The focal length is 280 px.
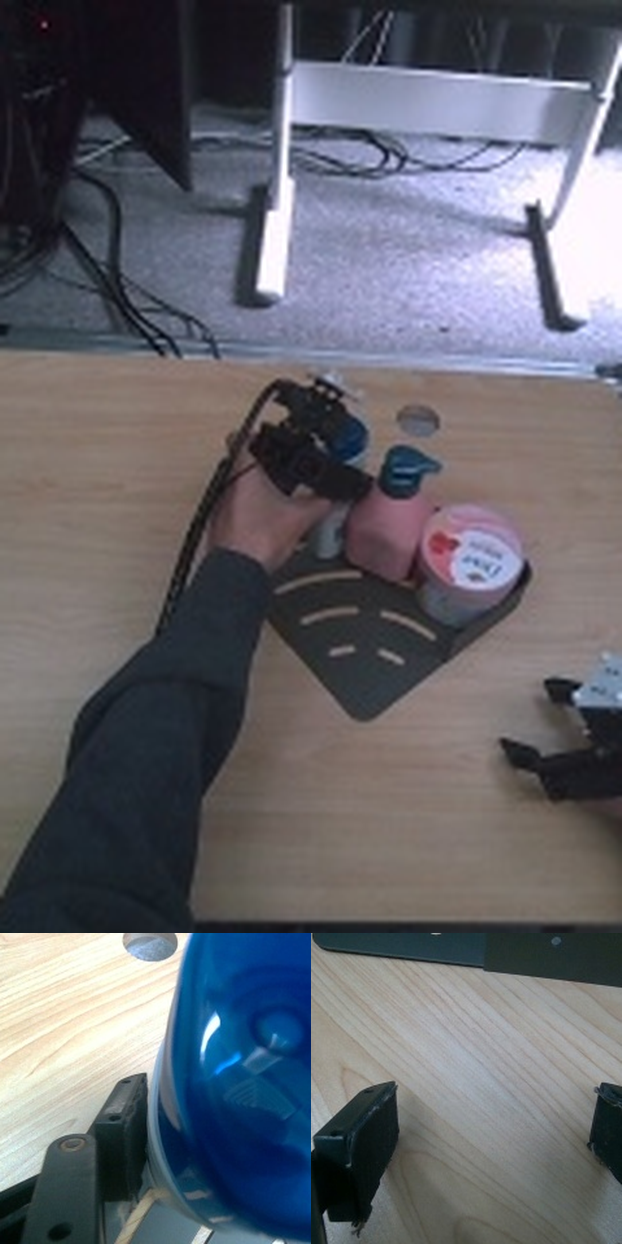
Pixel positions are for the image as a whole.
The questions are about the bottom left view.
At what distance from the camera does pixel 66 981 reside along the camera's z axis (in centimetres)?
23.7

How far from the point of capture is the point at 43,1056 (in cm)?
21.1

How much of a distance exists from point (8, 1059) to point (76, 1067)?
49mm

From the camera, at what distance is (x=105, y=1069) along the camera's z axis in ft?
0.69

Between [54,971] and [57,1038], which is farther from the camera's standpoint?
[54,971]

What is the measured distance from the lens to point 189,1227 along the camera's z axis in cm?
17.1

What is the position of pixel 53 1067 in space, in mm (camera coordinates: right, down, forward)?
(-73, -15, 209)

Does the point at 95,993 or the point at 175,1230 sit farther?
the point at 95,993

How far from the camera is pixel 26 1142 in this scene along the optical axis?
7.44 inches

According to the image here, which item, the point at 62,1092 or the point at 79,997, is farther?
the point at 79,997

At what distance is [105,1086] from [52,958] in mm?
127

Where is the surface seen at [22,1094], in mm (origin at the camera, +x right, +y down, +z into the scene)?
(-91, 4, 201)

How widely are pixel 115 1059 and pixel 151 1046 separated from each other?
28mm

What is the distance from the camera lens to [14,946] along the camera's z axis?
0.25 meters

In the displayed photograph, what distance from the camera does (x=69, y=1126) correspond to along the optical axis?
193mm

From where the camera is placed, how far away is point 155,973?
0.797 ft

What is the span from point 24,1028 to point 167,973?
0.12 meters
